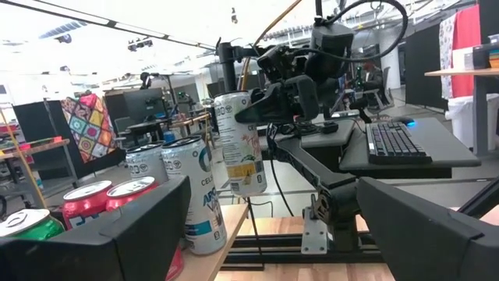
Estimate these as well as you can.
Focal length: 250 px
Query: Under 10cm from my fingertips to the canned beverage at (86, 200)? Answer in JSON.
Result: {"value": false}
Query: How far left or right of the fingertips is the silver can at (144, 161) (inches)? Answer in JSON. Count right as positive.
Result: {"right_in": -5.9}
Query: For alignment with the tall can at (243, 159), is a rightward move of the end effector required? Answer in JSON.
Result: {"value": false}
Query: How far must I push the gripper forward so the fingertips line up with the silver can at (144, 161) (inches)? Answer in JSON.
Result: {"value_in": 8.0}
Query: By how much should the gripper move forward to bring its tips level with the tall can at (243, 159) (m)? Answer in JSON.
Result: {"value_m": 0.239}
